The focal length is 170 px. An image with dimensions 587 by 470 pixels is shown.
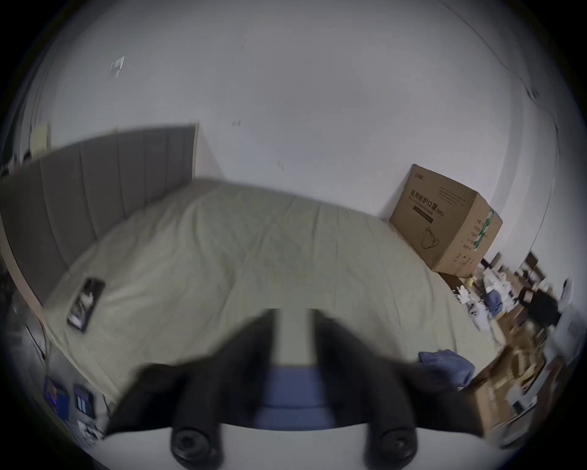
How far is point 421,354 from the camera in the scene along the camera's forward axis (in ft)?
1.046

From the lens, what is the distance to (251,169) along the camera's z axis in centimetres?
106.4

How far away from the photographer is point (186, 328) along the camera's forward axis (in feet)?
0.889

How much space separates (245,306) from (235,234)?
291 mm

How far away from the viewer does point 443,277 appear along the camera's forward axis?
72.7 centimetres

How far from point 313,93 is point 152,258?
114.0cm

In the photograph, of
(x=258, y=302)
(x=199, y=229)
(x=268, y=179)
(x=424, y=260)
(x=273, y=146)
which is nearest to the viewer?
(x=258, y=302)

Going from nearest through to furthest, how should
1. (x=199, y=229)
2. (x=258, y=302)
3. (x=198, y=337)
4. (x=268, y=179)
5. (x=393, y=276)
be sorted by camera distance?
(x=198, y=337)
(x=258, y=302)
(x=199, y=229)
(x=393, y=276)
(x=268, y=179)

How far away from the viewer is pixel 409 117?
2.755 feet

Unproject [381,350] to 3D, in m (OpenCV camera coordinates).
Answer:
(0.214, 0.280, 0.331)

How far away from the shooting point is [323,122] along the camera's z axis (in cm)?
91.2

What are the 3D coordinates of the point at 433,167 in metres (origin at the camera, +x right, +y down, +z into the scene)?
(1.113, -0.542, 1.017)

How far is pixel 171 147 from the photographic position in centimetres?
66.3

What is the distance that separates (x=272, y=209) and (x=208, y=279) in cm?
51.0

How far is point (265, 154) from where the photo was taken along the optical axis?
1.017 metres

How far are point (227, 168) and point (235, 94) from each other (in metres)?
0.492

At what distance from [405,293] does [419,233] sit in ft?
1.920

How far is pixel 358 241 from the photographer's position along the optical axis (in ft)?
2.560

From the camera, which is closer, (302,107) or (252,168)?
(302,107)

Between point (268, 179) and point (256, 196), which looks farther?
point (268, 179)

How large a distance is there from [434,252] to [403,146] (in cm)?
75.2

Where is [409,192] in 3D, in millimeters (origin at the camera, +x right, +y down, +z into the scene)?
(848, -318, 1066)

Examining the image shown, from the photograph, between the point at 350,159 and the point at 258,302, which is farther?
the point at 350,159
